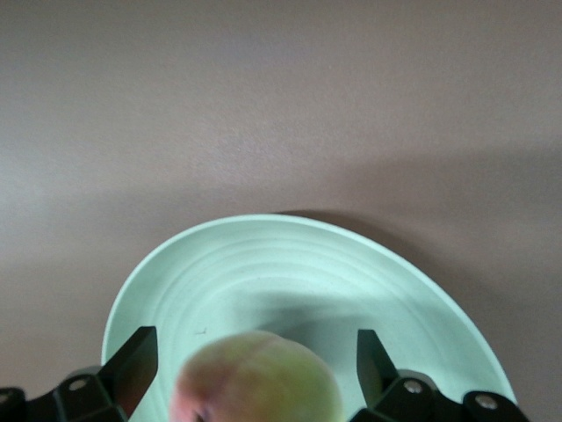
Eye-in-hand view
what is the distance from camera to the spot at column 90, row 265 minus the distance to the spot at column 371, row 85
A: 0.04 m B: 0.07 m
B: 0.07 m
Estimate the distance from the camera to the spot at column 419, row 100.
A: 0.23 m B: 0.16 m
B: 0.16 m
Range to the spot at column 283, row 79?
A: 0.09 m B: 0.25 m C: 0.13 m D: 0.18 m
D: 0.18 m
Is the spot at column 126, row 99 more remote from the camera than the spot at column 405, row 317?
A: Yes B: No
A: Yes
